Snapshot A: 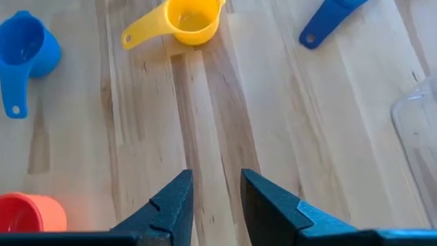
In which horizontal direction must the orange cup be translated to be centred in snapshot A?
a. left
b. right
b
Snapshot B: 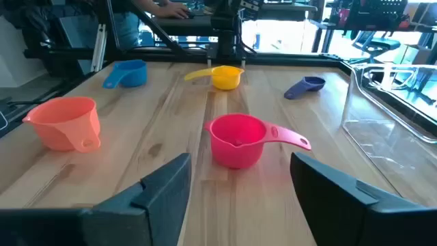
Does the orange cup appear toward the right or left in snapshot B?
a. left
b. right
a
